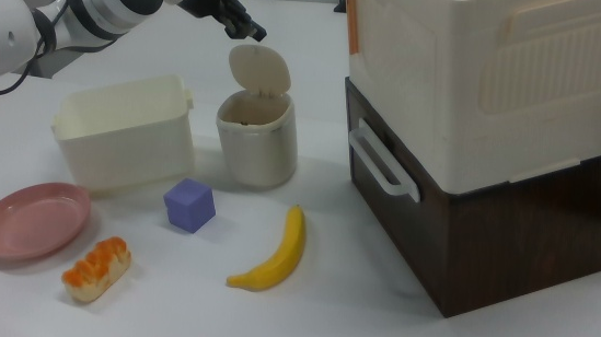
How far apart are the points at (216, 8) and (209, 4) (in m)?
0.013
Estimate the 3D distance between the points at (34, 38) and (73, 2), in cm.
18.6
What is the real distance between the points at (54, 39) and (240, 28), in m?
0.292
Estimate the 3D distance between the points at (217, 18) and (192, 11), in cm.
4.1
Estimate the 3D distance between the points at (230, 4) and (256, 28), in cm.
7.8
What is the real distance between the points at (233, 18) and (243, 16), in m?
0.027
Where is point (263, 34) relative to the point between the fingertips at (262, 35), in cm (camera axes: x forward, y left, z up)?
-1.8, -0.2, -0.1
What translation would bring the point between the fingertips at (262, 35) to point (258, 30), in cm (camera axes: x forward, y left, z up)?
-1.9, 0.6, 0.6
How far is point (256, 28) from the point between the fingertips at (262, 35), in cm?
2.7
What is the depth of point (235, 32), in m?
1.052
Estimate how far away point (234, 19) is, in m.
1.075
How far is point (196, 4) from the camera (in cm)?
102.7
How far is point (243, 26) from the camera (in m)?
1.057
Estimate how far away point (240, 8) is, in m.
1.102
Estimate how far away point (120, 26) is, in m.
0.925
